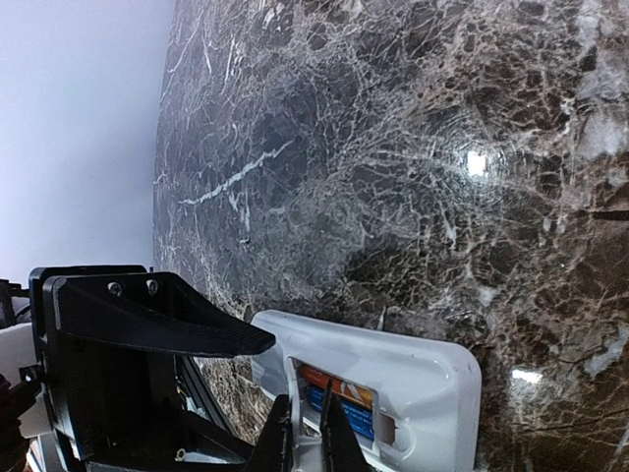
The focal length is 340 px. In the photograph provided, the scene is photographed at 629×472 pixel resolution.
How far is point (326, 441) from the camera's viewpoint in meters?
0.069

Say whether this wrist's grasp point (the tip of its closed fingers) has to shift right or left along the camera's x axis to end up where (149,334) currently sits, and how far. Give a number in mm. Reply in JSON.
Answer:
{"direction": "left", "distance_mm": 51}

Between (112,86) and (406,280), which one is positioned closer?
(406,280)

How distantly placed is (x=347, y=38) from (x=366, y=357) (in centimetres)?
12.6

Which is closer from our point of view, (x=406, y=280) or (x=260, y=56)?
(x=406, y=280)

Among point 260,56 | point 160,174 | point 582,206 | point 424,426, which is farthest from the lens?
point 160,174

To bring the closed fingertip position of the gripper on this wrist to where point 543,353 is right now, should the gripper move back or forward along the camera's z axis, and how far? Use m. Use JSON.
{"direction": "back", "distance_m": 0.027}

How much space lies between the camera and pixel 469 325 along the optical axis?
87 millimetres

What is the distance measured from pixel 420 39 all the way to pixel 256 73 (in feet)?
0.445

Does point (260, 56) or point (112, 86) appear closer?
point (260, 56)

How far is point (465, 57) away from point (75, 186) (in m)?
0.700

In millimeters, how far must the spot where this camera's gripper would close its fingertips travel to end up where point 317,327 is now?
40

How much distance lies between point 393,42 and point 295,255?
0.350 feet

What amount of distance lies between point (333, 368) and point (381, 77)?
0.106 m

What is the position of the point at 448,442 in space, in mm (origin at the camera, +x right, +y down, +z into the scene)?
(40, 57, 75)

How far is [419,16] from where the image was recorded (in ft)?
0.310

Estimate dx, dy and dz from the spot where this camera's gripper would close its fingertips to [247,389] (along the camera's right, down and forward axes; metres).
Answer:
(-0.043, 0.061, 0.136)

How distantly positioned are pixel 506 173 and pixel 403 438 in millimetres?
81

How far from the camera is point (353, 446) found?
0.211 ft

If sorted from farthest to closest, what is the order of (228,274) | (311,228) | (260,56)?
(228,274)
(260,56)
(311,228)

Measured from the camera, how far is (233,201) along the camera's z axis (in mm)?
235

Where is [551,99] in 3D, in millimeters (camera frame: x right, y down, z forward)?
(61, -34, 63)

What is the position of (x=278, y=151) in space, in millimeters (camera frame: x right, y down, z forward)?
(-14, -46, 178)

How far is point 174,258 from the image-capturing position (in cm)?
43.7

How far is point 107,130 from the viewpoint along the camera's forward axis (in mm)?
572

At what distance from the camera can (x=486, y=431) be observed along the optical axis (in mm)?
79

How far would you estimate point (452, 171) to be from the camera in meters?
0.091
